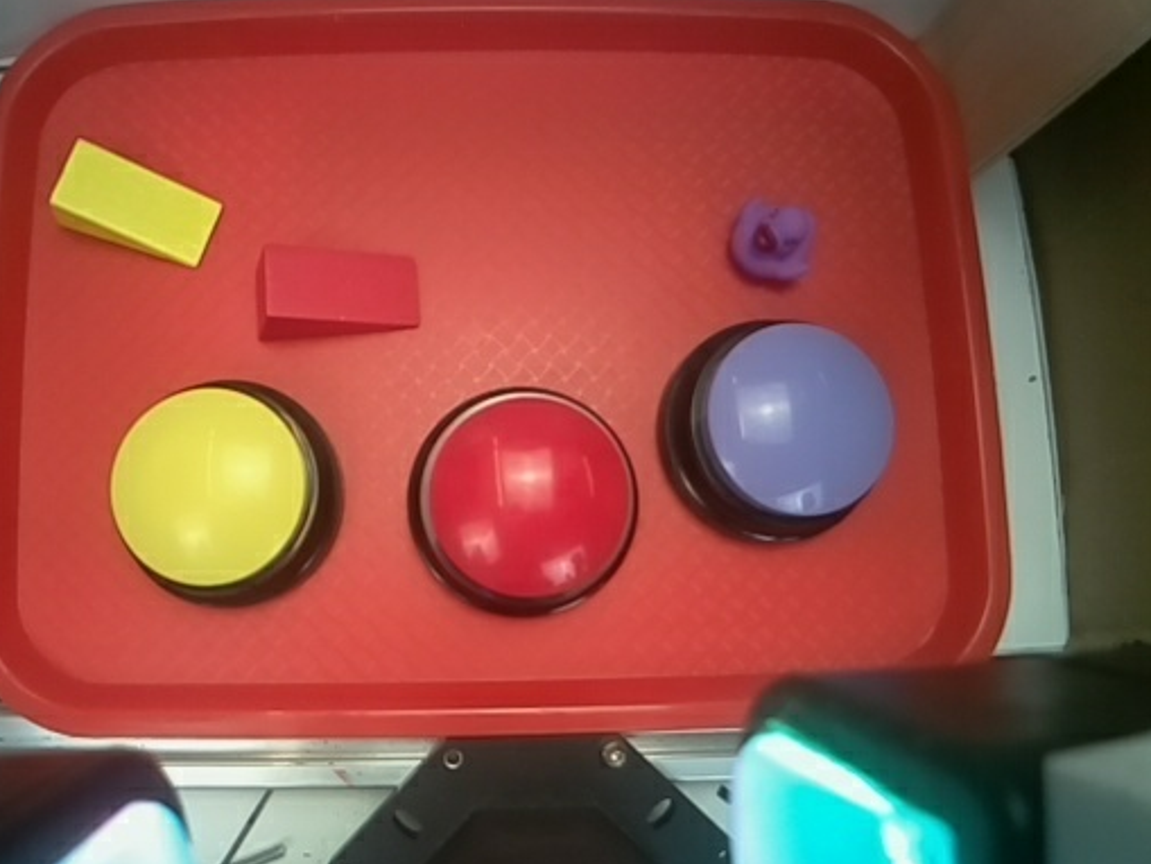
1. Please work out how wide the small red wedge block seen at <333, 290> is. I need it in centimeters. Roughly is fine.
About 3 cm across.
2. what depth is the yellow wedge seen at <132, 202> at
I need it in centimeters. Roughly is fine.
The camera is 28 cm from the yellow wedge seen at <132, 202>.
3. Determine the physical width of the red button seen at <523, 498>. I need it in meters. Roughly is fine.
Maybe 0.08 m.
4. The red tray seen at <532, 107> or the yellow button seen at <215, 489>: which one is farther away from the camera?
The farther one is the red tray.
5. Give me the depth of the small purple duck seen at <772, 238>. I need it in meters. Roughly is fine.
The small purple duck seen at <772, 238> sits about 0.29 m away.
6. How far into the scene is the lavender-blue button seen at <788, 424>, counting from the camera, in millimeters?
Depth: 266 mm.
